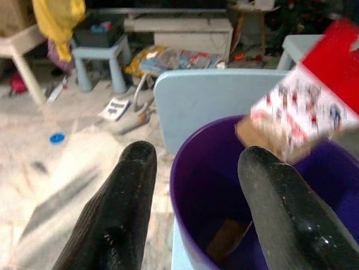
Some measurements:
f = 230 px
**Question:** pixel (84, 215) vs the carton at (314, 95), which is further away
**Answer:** The carton at (314, 95)

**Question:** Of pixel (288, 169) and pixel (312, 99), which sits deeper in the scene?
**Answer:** Pixel (312, 99)

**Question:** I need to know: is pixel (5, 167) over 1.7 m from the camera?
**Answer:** No

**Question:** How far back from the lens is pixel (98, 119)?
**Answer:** About 1.243 m

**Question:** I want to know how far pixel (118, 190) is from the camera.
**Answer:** About 0.065 m

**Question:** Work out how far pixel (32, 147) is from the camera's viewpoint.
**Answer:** About 1.094 m

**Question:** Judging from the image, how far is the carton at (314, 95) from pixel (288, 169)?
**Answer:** About 0.229 m

